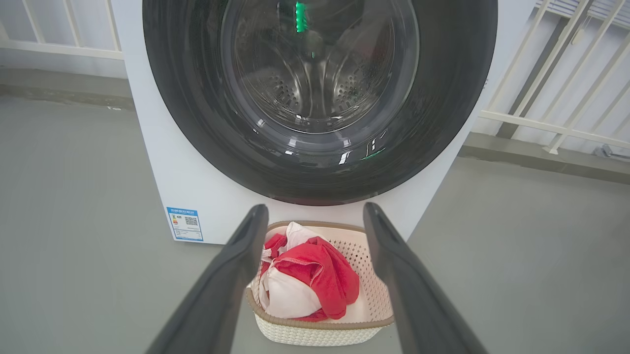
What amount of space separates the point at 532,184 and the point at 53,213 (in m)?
2.112

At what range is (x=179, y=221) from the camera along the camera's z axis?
0.611 m

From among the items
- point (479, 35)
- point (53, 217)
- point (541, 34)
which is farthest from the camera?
point (541, 34)

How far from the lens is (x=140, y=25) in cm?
35.8

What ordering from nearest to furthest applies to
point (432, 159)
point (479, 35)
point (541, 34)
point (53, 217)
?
point (479, 35) → point (432, 159) → point (53, 217) → point (541, 34)

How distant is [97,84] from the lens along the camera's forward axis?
4.005 ft

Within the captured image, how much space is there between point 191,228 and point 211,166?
8.70 inches

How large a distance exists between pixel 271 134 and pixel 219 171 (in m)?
0.144

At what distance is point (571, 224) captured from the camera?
1049 millimetres

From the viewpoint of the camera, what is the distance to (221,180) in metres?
0.528

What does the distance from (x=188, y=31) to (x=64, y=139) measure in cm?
108.7

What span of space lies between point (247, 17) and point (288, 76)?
11.1cm

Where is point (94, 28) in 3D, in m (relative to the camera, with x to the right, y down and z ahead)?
(-1.106, -0.797, 1.119)

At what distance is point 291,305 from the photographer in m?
0.494

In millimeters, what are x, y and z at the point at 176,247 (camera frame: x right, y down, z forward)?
(-386, 165, 655)

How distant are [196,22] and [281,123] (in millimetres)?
211

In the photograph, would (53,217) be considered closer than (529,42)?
Yes

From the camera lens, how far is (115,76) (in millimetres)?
1295

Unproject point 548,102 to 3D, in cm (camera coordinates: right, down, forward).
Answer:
(148.8, -55.1, 146.9)

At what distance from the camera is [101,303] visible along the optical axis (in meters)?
0.507

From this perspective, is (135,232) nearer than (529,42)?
Yes

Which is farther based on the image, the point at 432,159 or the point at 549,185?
the point at 549,185

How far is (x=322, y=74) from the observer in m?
0.435
